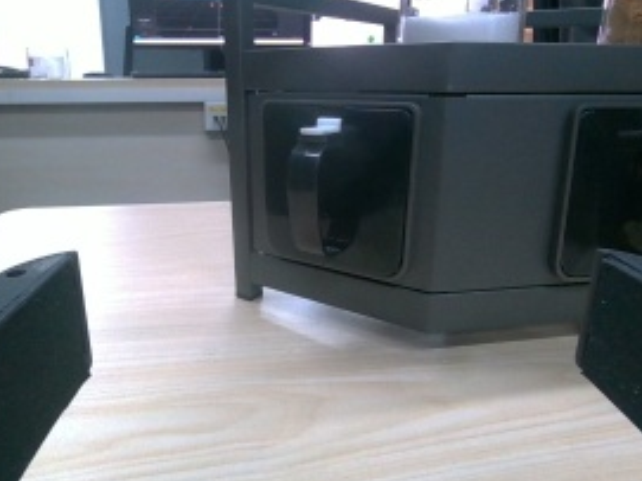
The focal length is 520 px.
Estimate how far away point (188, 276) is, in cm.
34.3
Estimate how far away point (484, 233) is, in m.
0.224
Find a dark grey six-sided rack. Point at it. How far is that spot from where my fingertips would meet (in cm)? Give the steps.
Where the fingertips would meet: at (326, 269), depth ~ 11.4 cm
Dark grey six-sided rack: at (503, 188), depth ~ 22.0 cm
Forward = object depth - fingertip depth = 22.0 - 11.4 = 10.6 cm
Right of the fingertips ~ 8.5 cm
Down from the fingertips ~ -2.8 cm
Straight-line distance = sqrt(forward**2 + right**2 + down**2) = sqrt(10.6**2 + 8.5**2 + (-2.8)**2) = 13.9 cm
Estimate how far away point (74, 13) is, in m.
3.490
